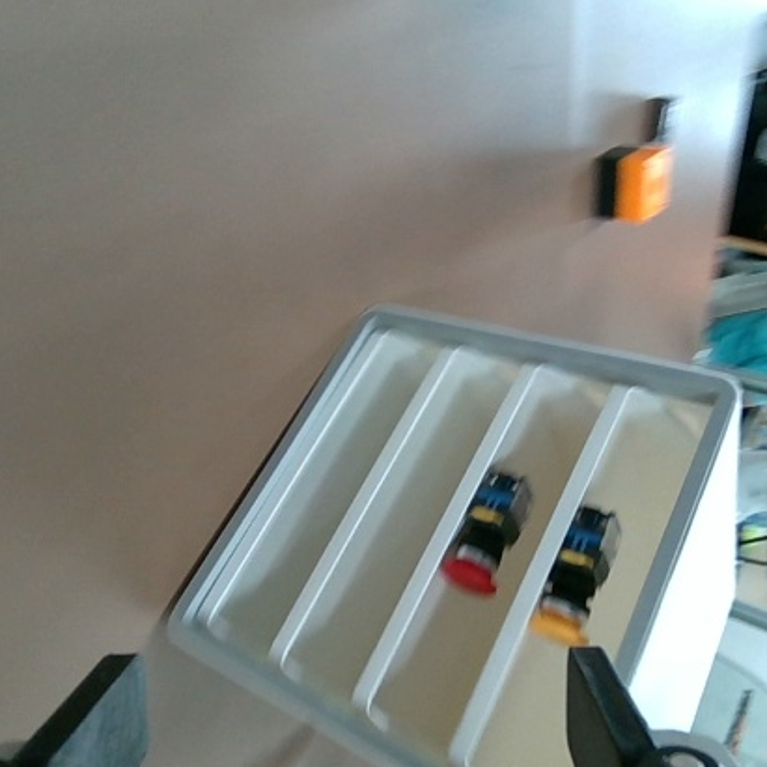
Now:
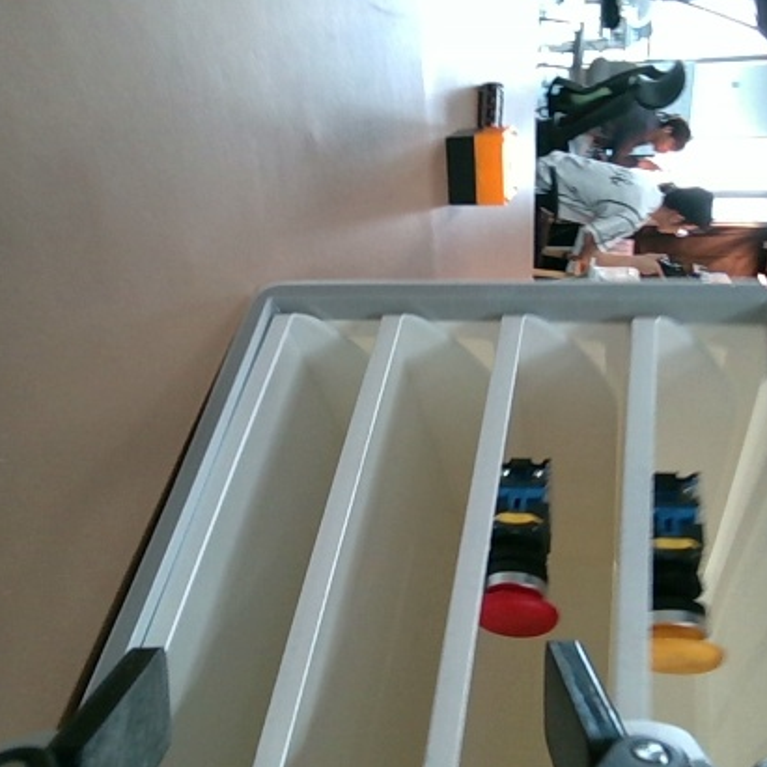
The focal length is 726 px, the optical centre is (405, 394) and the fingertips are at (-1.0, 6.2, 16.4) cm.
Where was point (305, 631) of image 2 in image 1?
[331, 557]
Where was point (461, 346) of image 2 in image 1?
[500, 377]
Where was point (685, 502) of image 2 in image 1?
[598, 531]
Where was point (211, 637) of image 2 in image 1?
[292, 544]
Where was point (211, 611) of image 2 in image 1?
[294, 527]
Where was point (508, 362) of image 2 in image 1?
[513, 403]
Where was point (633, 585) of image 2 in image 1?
[534, 579]
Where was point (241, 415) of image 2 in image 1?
[335, 399]
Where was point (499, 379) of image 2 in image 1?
[503, 414]
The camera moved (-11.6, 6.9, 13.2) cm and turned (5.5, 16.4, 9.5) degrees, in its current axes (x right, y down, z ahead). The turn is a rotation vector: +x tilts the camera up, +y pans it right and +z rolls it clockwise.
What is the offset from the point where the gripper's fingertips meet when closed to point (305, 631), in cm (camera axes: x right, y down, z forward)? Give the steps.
Same point in image 1: (331, 557)
Lens distortion: small
With the camera's turn undone = (331, 557) rotated by (-5.5, -16.4, -9.5) degrees = (142, 676)
Disparity in x = 142 - 305 = -163 px
Pixels from centre = 142 - 405 = -263 px
Depth = (focal length * move right - pixels from centre * move ahead) / disparity = (726 * (-11.6) - (-263) * 13.2) / (-163) = (-8421.6 - (-3471.6)) / (-163) = -4950 / (-163) = 30.4 cm
Right of the camera = (x - centre x) * depth / focal length = (305 - 405) * 30.4 / 726 = -4.2 cm
Down from the camera = (y - centre y) * depth / focal length = (631 - 394) * 30.4 / 726 = 9.9 cm
From the fingertips = (right, down, depth) - fingertips = (-4.2, 9.9, 30.4) - (-1.0, 6.2, 16.4) = (-3.2, 3.7, 14.0) cm
Between the fingers? no
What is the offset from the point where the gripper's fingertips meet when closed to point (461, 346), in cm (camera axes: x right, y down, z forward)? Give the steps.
Same point in image 1: (500, 377)
Lens distortion: small
With the camera's turn undone = (500, 377) rotated by (-5.5, -16.4, -9.5) degrees = (293, 449)
Disparity in x = 293 - 461 = -168 px
Pixels from centre = 293 - 405 = -112 px
Depth = (focal length * move right - pixels from centre * move ahead) / disparity = (726 * (-11.6) - (-112) * 13.2) / (-168) = (-8421.6 - (-1478.4)) / (-168) = -6943.2 / (-168) = 41.3 cm
Right of the camera = (x - centre x) * depth / focal length = (461 - 405) * 41.3 / 726 = 3.2 cm
Down from the camera = (y - centre y) * depth / focal length = (346 - 394) * 41.3 / 726 = -2.7 cm
From the fingertips = (right, down, depth) - fingertips = (3.2, -2.7, 41.3) - (-1.0, 6.2, 16.4) = (4.2, -8.9, 24.9) cm
Between the fingers? no
